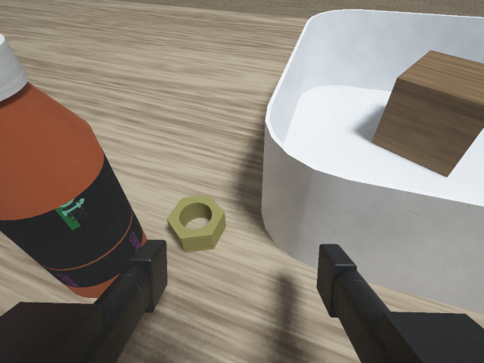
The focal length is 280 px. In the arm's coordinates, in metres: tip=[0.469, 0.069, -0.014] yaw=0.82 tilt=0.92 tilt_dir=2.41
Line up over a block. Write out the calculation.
Block: at (434, 112)
Spot straight below the gripper: (244, 303)
Gap right in the image ≈ 0.132 m
Gap up in the image ≈ 0.114 m
Image right, in the arm's axes = (cos(yaw), sin(yaw)) = (cos(0.82), sin(0.82)) = (0.682, 0.731)
Image up, in the arm's axes = (-sin(yaw), cos(yaw)) = (-0.731, 0.682)
Move = gap right × image right + gap up × image up = 0.132 × (0.682, 0.731) + 0.114 × (-0.731, 0.682) = (0.007, 0.174) m
New position = tip + move = (0.469, 0.069) + (0.007, 0.174) = (0.476, 0.243) m
Length of the move = √(0.007² + 0.174²) = 0.174 m
Lined up before the move (within 0.02 m)? 0.174 ≥ 0.02, so no
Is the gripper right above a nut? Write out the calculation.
Nut: at (193, 212)
Spot straight below the gripper: (244, 303)
Gap right in the image ≈ -0.035 m
Gap up in the image ≈ 0.059 m
Image right, in the arm's axes = (cos(yaw), sin(yaw)) = (cos(0.82), sin(0.82)) = (0.682, 0.731)
Image up, in the arm's axes = (-sin(yaw), cos(yaw)) = (-0.731, 0.682)
Move = gap right × image right + gap up × image up = -0.035 × (0.682, 0.731) + 0.059 × (-0.731, 0.682) = (-0.067, 0.015) m
New position = tip + move = (0.469, 0.069) + (-0.067, 0.015) = (0.402, 0.084) m
Length of the move = √((-0.067)² + 0.015²) = 0.069 m
Lined up (within 0.02 m)? 0.069 ≥ 0.02, so no
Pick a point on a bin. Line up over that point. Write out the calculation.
Bin: at (339, 140)
Spot straight below the gripper: (244, 303)
Gap right in the image ≈ 0.083 m
Gap up in the image ≈ 0.141 m
Image right, in the arm's axes = (cos(yaw), sin(yaw)) = (cos(0.82), sin(0.82)) = (0.682, 0.731)
Image up, in the arm's axes = (-sin(yaw), cos(yaw)) = (-0.731, 0.682)
Move = gap right × image right + gap up × image up = 0.083 × (0.682, 0.731) + 0.141 × (-0.731, 0.682) = (-0.046, 0.157) m
New position = tip + move = (0.469, 0.069) + (-0.046, 0.157) = (0.423, 0.226) m
Length of the move = √((-0.046)² + 0.157²) = 0.164 m
Lined up before the move (within 0.02 m)? 0.164 ≥ 0.02, so no
